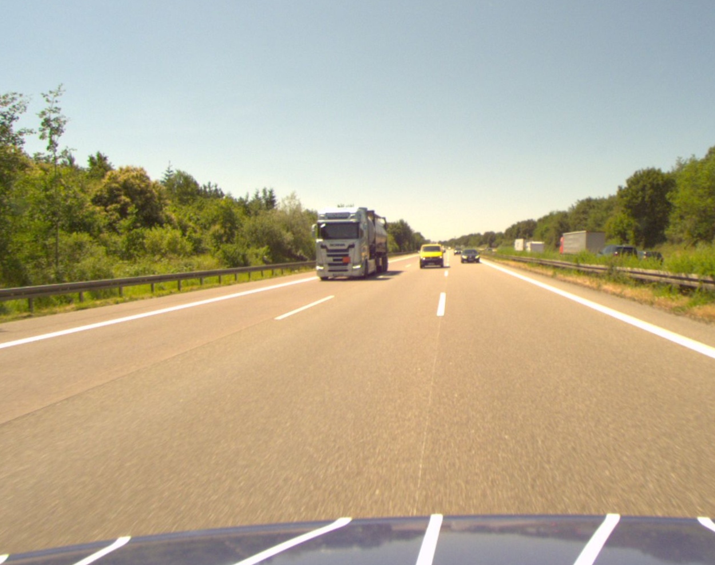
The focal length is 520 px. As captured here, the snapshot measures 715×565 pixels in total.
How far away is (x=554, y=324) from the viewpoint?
10.4 meters

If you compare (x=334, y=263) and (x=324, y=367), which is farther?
(x=334, y=263)

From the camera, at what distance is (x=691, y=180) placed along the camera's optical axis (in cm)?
5514

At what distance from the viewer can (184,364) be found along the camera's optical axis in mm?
8481

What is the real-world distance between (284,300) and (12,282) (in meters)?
9.90

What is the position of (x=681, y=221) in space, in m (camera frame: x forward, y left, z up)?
(64.07, -44.04, 8.07)

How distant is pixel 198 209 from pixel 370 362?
57162 millimetres

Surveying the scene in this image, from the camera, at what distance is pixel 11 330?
13.5m

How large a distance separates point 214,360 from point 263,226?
131 feet

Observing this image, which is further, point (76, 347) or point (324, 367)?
point (76, 347)

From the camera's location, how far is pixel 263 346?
978 centimetres

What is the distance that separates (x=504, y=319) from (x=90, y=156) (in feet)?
173

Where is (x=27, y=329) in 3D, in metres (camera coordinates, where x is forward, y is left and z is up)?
(13.64, 7.49, -1.04)

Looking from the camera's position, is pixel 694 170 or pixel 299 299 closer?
pixel 299 299

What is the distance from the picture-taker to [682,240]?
60287 millimetres

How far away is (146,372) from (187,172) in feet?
201

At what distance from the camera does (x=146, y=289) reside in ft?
81.0

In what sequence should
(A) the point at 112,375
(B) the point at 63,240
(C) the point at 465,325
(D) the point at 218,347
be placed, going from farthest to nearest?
(B) the point at 63,240, (C) the point at 465,325, (D) the point at 218,347, (A) the point at 112,375

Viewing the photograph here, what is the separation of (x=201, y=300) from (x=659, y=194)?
68.6 meters

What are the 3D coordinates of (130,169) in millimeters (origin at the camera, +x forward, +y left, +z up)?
(48022, 18868, 9794)

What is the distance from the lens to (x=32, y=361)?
31.0ft

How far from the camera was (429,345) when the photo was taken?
8872 millimetres

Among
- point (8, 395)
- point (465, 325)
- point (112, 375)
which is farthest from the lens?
point (465, 325)
